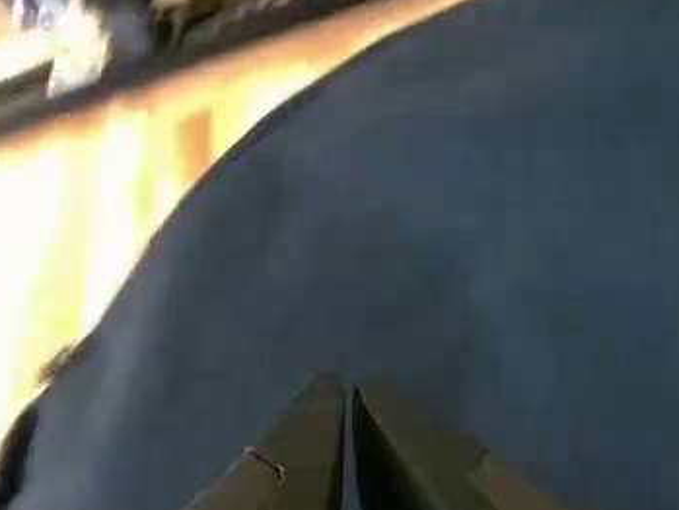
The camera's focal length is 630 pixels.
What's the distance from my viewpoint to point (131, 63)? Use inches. 20.4
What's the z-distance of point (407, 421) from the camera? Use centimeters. 8.3
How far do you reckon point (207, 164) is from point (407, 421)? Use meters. 0.378
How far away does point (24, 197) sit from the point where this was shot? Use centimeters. 47.6
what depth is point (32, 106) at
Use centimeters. 53.1
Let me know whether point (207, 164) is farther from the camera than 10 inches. Yep.
